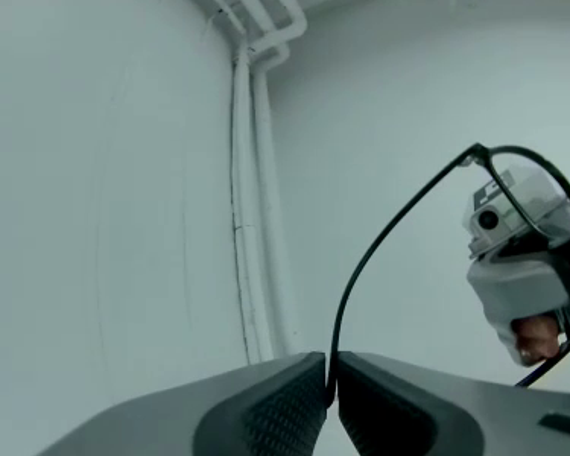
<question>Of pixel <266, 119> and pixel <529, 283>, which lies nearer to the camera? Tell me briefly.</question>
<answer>Pixel <529, 283> is closest.</answer>
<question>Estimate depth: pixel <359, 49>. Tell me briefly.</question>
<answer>Around 125.1 centimetres.</answer>
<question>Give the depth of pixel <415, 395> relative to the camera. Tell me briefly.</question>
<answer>Approximately 5.4 centimetres.</answer>
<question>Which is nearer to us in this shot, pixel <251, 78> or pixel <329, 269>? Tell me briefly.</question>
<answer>It looks like pixel <329, 269> is nearer.</answer>
